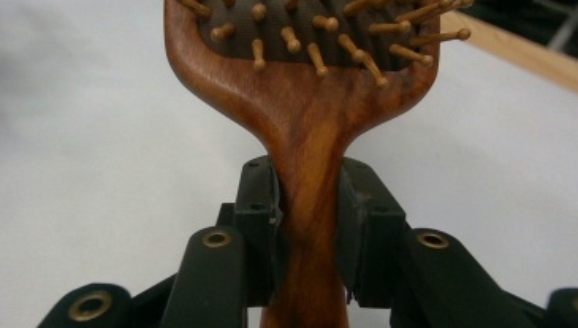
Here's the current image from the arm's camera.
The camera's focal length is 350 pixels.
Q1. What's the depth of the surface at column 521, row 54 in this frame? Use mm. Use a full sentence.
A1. Seen from the camera, the surface at column 521, row 54 lies at a depth of 387 millimetres.

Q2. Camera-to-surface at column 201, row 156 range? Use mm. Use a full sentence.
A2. The camera sees the surface at column 201, row 156 at a depth of 247 millimetres.

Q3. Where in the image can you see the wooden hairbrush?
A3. column 308, row 129

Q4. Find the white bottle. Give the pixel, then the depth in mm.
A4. I can't find the white bottle in this picture.

